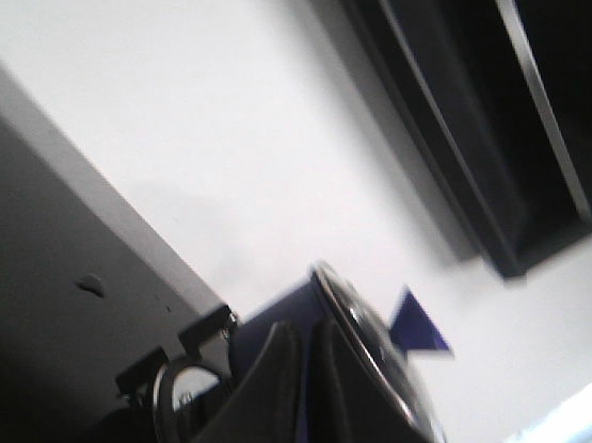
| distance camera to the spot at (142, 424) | 35.5 cm |
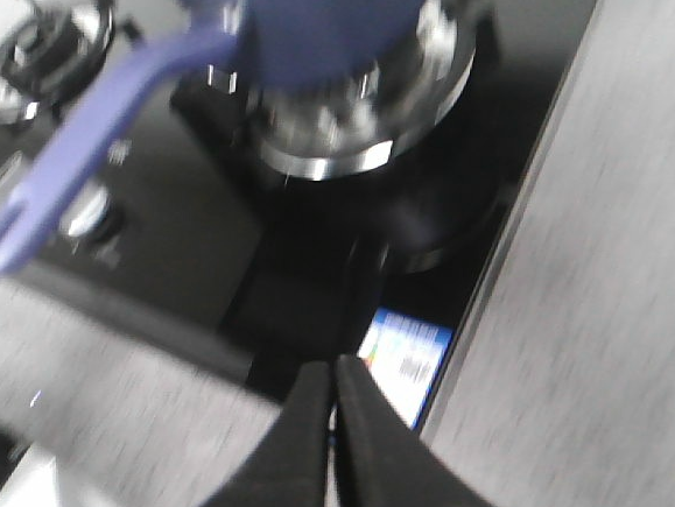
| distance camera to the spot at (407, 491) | 7.0 cm |
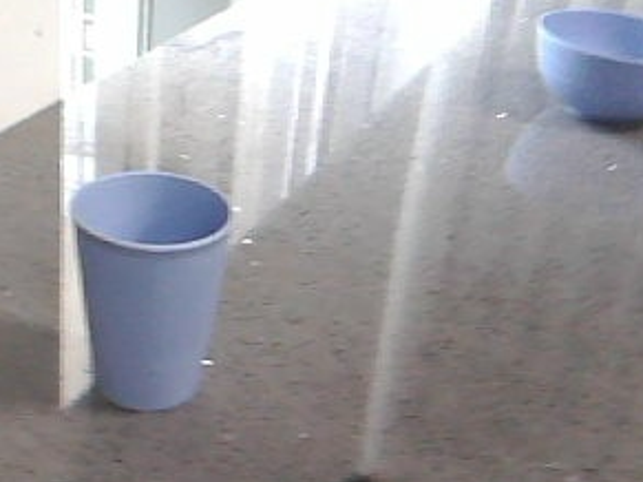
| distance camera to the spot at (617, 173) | 91.6 cm |
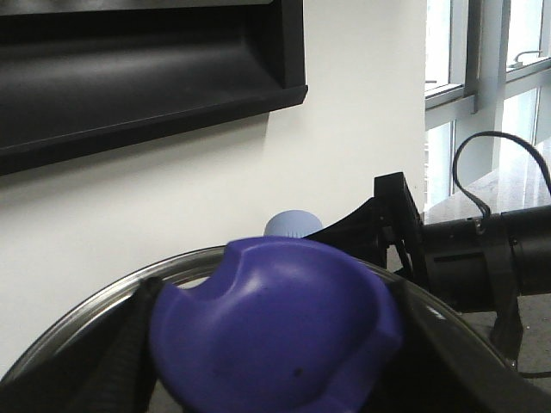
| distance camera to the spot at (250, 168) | 58.8 cm |
